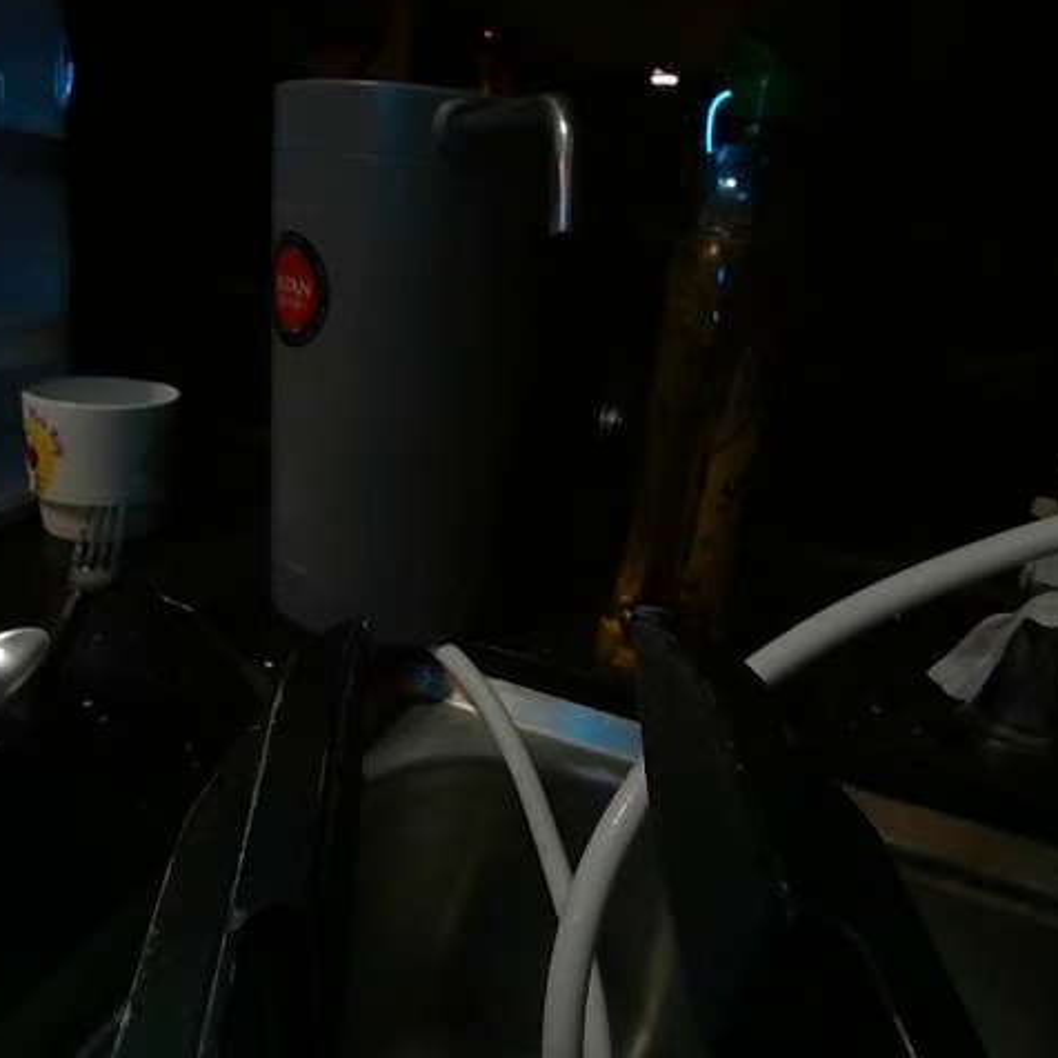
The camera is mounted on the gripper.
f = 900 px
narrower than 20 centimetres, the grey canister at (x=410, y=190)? yes
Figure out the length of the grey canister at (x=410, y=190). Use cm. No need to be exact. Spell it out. twenty-three centimetres
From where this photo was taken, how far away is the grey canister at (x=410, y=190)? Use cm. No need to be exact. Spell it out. thirty-five centimetres
